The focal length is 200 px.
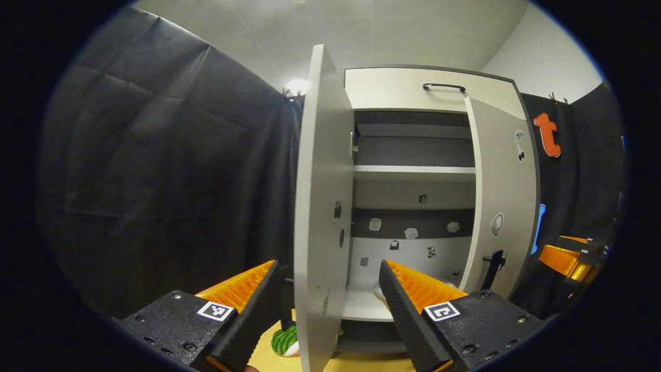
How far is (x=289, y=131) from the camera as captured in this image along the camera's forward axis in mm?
934

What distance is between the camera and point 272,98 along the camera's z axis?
0.81 meters

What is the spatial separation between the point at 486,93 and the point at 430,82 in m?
0.17

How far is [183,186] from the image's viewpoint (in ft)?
1.50

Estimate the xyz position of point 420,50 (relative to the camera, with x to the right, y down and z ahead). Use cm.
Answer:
(94.9, -158.5, 143.6)

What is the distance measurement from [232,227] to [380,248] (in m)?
0.53

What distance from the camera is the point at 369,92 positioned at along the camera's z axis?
0.41 meters

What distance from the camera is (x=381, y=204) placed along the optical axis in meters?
0.66

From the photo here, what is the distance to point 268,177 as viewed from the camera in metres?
0.83

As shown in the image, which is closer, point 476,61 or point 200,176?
point 200,176

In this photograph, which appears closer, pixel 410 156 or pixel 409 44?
pixel 410 156

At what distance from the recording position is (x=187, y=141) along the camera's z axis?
45.4 centimetres

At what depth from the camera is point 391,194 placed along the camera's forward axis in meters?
0.65

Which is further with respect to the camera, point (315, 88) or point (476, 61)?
point (476, 61)

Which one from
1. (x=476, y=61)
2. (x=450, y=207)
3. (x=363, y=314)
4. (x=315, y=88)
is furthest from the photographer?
(x=476, y=61)

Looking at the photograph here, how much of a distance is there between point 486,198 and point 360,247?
0.46m

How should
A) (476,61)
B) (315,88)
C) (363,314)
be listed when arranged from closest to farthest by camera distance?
(315,88)
(363,314)
(476,61)

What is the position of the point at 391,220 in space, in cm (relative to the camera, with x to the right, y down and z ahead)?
(20.5, 13.3, 64.2)

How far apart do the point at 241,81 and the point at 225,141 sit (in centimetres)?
28.1

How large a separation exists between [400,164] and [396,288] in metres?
0.60

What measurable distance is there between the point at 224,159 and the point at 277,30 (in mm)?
1549

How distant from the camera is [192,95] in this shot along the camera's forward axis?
427 mm

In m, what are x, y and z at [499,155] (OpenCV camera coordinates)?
(0.376, -0.069, 0.314)
